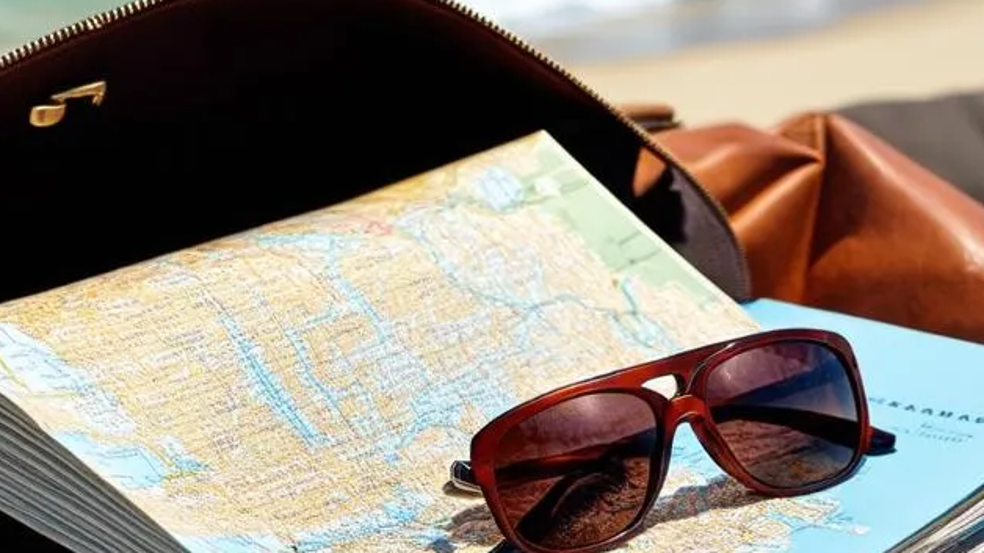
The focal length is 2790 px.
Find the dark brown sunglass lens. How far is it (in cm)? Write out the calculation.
Position in the image: (577, 470)
Opposite edges: (511, 530), (649, 406)
Size in pixels = √((649 - 511)² + (530 - 406)²) = 186 px
Actual size ≈ 6.0 cm
Depth = focal length × actual size / size in pixels = 2790 × 6.0 / 186 = 90.0 cm
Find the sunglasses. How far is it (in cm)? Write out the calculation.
Position in the image: (633, 430)
Opposite edges: (459, 491), (861, 389)
Size in pixels = √((861 - 459)² + (491 - 389)²) = 415 px
Actual size ≈ 13.8 cm
Depth = focal length × actual size / size in pixels = 2790 × 13.8 / 415 = 92.8 cm
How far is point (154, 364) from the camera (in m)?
0.918
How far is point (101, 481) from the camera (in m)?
0.857
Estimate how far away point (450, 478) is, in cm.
93.3
